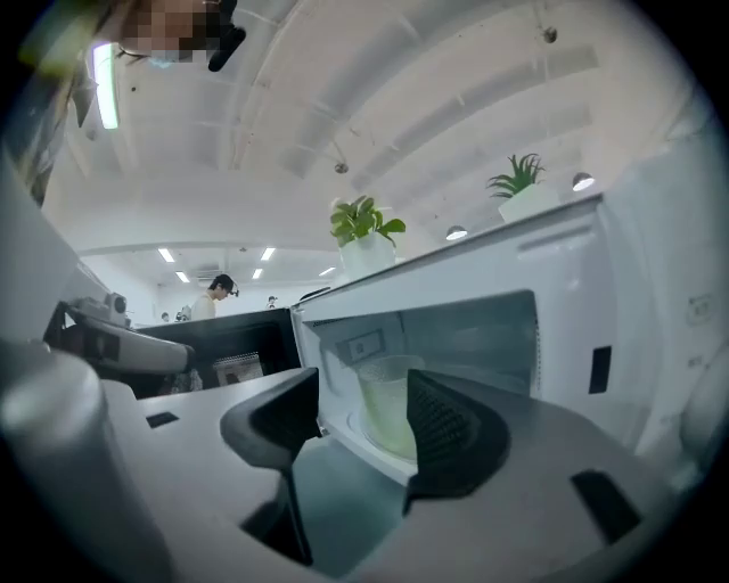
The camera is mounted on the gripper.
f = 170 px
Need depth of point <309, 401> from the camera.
Roughly 8 centimetres.
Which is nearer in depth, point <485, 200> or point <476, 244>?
Point <476, 244>.
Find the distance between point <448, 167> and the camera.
Roughly 305 centimetres.
